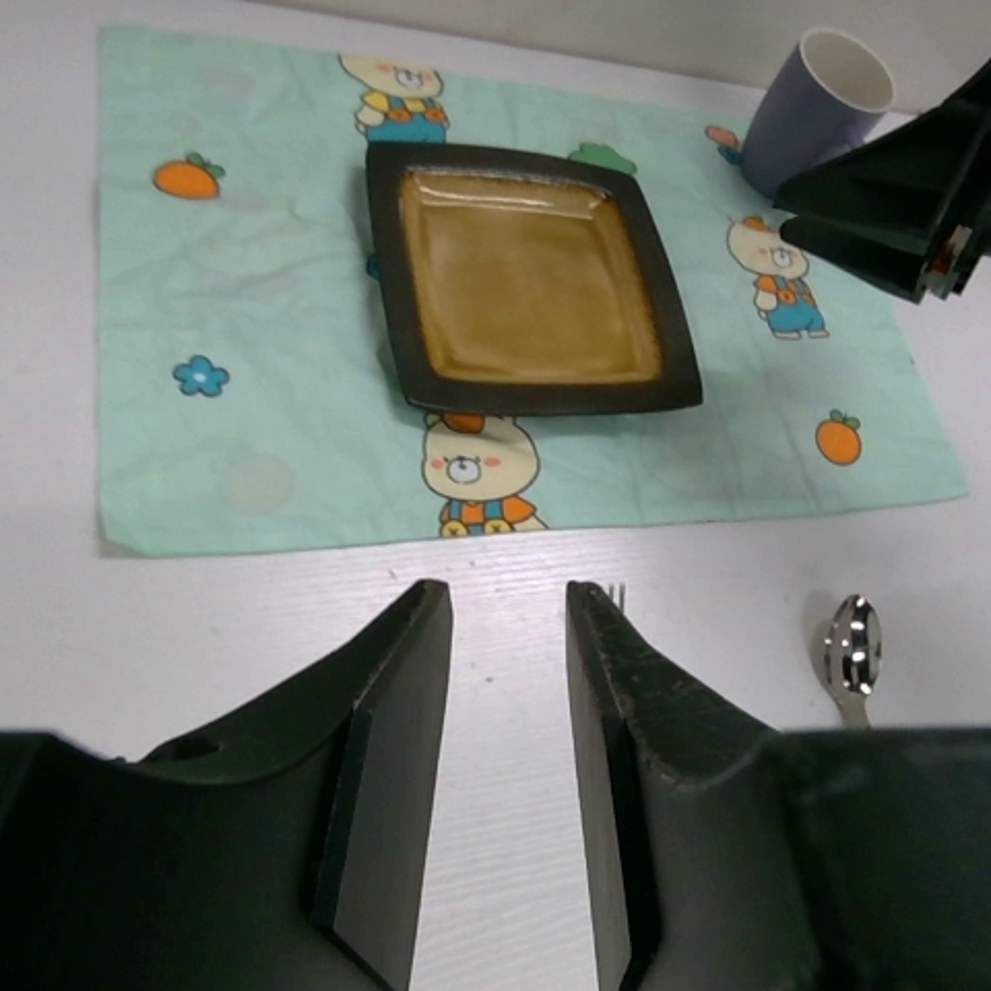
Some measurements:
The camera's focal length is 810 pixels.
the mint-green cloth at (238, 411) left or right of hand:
Left.
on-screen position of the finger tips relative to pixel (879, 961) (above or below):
Above.
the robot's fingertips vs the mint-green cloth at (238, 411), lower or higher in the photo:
Lower.
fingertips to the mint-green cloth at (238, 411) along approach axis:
22.3 cm.
